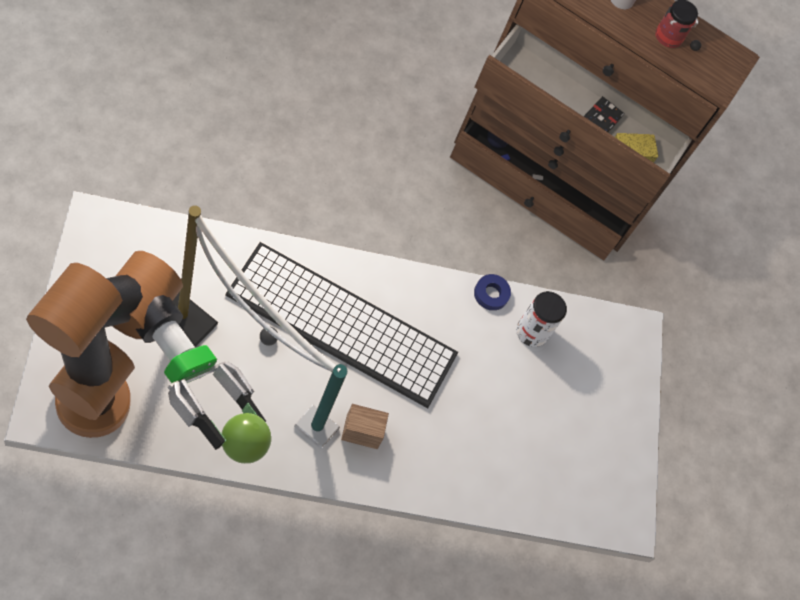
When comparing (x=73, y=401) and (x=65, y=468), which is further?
(x=65, y=468)

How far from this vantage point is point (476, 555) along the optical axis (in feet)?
10.551

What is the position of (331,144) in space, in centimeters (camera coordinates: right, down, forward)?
(-19.2, -43.6, 364.0)

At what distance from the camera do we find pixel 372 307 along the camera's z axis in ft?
8.087

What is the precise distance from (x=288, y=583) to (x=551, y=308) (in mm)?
1093

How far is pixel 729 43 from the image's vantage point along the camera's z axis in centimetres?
311.1

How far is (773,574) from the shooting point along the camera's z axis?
3.353 meters

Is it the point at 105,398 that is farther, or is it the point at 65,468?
the point at 65,468

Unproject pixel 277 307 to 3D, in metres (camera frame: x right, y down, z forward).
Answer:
(-0.229, 0.014, 2.422)

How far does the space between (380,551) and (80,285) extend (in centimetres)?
145.4

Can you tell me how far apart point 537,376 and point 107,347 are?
843mm

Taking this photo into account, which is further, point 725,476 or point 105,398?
point 725,476

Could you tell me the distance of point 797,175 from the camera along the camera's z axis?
154.42 inches

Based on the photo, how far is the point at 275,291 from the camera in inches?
95.89

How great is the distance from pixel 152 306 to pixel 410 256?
1549 millimetres

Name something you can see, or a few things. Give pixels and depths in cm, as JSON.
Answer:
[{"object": "keyboard", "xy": [347, 325], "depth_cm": 243.5}, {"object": "block", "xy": [365, 426], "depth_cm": 230.9}]

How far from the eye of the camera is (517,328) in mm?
2509

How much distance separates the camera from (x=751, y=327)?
12.006ft
